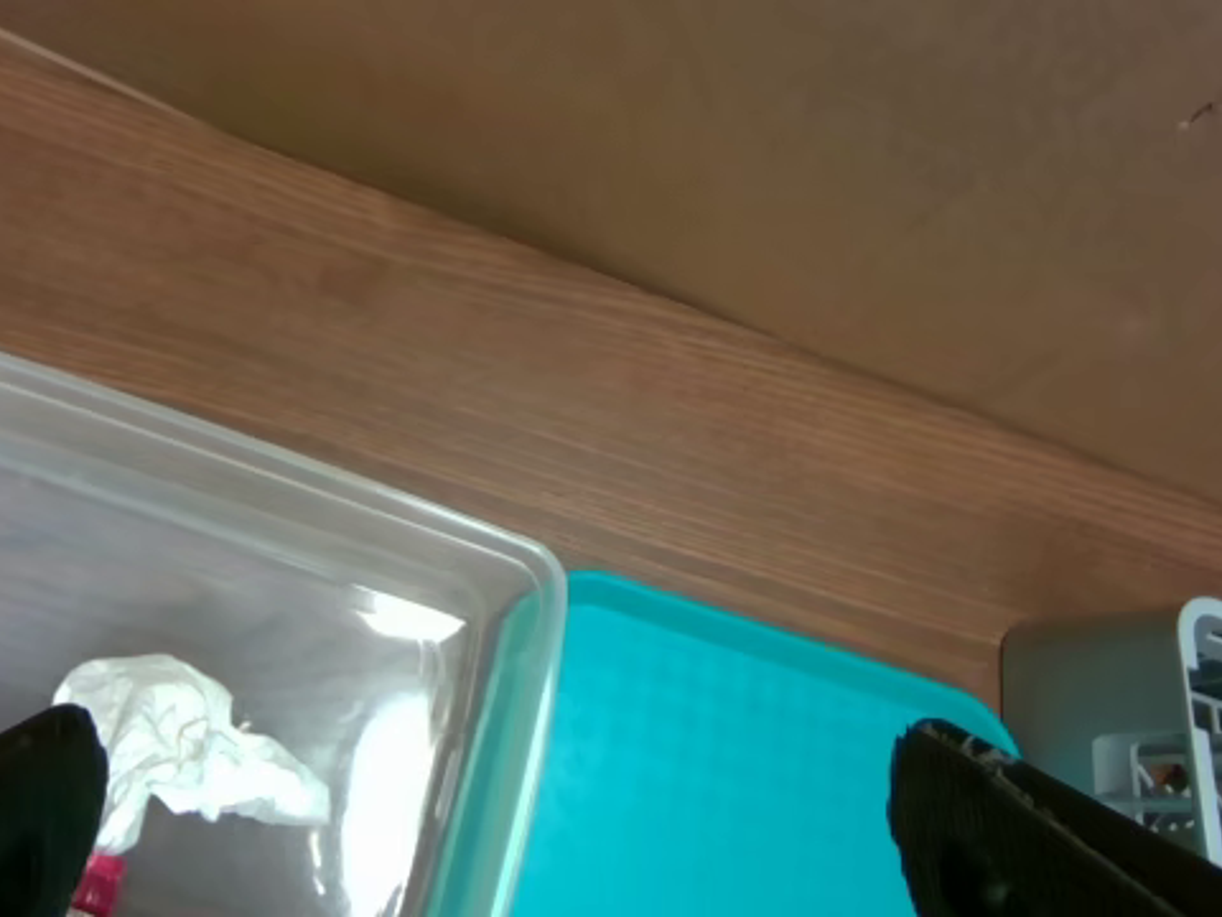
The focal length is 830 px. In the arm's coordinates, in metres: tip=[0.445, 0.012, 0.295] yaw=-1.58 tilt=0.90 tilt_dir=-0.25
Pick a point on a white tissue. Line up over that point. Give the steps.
White tissue: at (184, 760)
Spot straight below the gripper: (305, 798)
Offset right in the image ≈ -0.048 m
Offset up in the image ≈ 0.013 m
Image right, in the arm's axes = (cos(yaw), sin(yaw)) = (cos(-1.58), sin(-1.58)) = (-0.009, -1.000)
Image up, in the arm's axes = (-sin(yaw), cos(yaw)) = (1.000, -0.009)
Move = offset right × image right + offset up × image up = -0.048 × (-0.009, -1.000) + 0.013 × (1.000, -0.009) = (0.013, 0.048) m
Target = tip + move = (0.445, 0.012) + (0.013, 0.048) = (0.458, 0.060) m
Distance to move = √(0.013² + 0.048²) = 0.050 m
Already lined up (within 0.02 m)? 0.050 ≥ 0.02, so no
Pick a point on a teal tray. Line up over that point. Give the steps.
Teal tray: at (729, 727)
Spot straight below the gripper: (305, 798)
Offset right in the image ≈ 0.213 m
Offset up in the image ≈ 0.038 m
Image right, in the arm's axes = (cos(yaw), sin(yaw)) = (cos(-1.58), sin(-1.58)) = (-0.009, -1.000)
Image up, in the arm's axes = (-sin(yaw), cos(yaw)) = (1.000, -0.009)
Move = offset right × image right + offset up × image up = 0.213 × (-0.009, -1.000) + 0.038 × (1.000, -0.009) = (0.036, -0.213) m
Target = tip + move = (0.445, 0.012) + (0.036, -0.213) = (0.481, -0.201) m
Distance to move = √(0.036² + (-0.213)²) = 0.216 m
Already lined up (within 0.02 m)? 0.216 ≥ 0.02, so no
